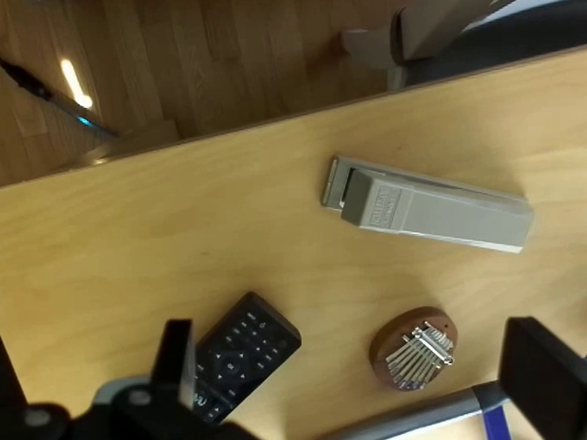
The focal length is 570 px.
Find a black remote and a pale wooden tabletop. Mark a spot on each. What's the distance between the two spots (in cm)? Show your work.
Black remote: pixel (250, 350), depth ≈ 42.2 cm
Pale wooden tabletop: pixel (113, 257), depth ≈ 42.8 cm
Gap across the image ≈ 12.3 cm
Depth gap = 42.8 − 42.2 = 0.6 cm
Total distance = √(gap across the image² + depth gap²) = √(12.3² + 0.6²) = 12.3 cm
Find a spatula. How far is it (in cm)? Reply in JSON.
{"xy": [395, 429], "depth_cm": 45.6}
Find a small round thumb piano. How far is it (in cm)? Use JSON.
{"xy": [414, 349], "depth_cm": 42.6}
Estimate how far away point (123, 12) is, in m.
1.058
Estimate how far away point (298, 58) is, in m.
1.076
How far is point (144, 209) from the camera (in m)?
0.416
